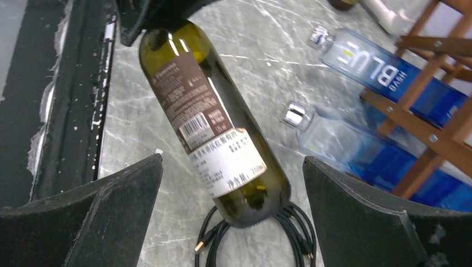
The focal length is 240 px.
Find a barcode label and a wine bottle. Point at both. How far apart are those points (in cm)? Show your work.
Barcode label: at (197, 124), depth: about 20.7 cm
Wine bottle: at (245, 180), depth: about 20.3 cm
Offset in the image plane: about 6.2 cm
Depth offset = 20.7 - 20.3 = 0.4 cm
Total distance = sqrt(offset in the image plane^2 + depth offset^2) = sqrt(6.2^2 + 0.4^2) = 6.2 cm
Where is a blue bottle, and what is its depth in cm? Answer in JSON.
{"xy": [353, 55], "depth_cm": 36.9}
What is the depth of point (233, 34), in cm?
43.8
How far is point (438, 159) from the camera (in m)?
0.258
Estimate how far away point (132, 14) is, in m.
0.231
